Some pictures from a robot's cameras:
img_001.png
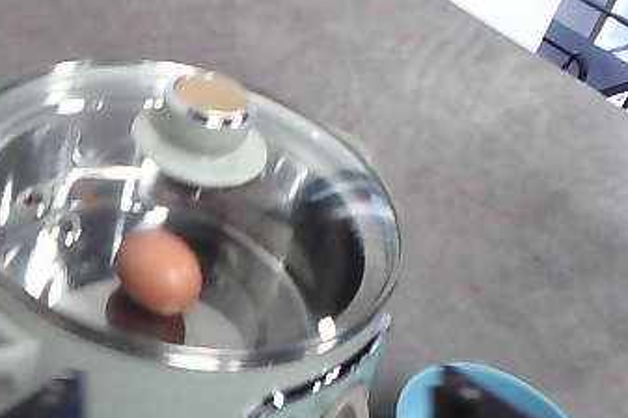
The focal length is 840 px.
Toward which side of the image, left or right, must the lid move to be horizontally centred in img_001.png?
Right.
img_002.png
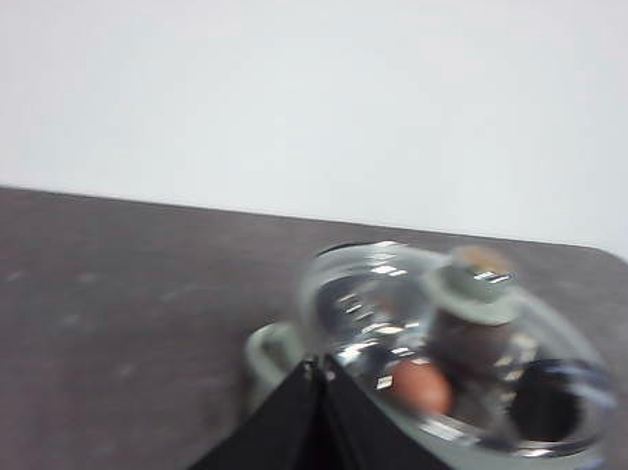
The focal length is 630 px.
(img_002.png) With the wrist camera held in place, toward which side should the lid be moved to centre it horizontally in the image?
Left.
